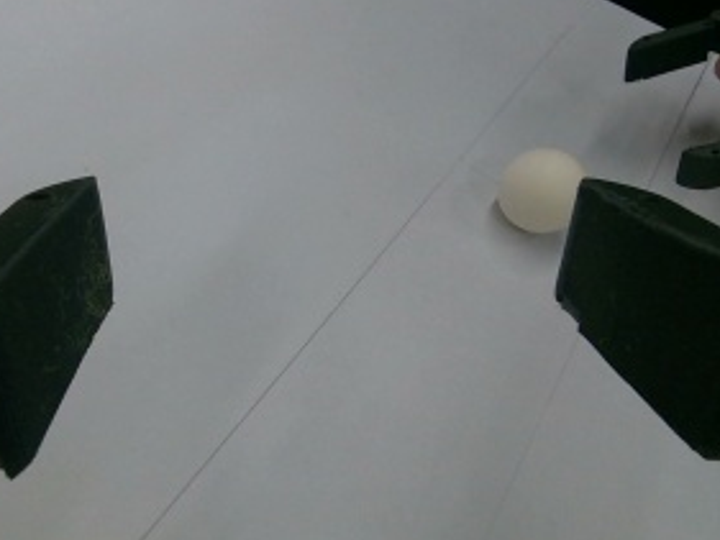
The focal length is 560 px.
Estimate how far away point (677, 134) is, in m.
0.35
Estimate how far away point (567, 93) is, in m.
0.35
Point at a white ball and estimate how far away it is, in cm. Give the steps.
Position in the image: (541, 175)
Edges: (526, 228), (551, 149)
Apparent size = sqrt((551 - 526)^2 + (228 - 149)^2) = 83 px
Real size ≈ 3.7 cm
Distance from the camera = focal length * real size / apparent size = 560 * 3.7 / 83 = 25.0 cm
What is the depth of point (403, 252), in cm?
25.6
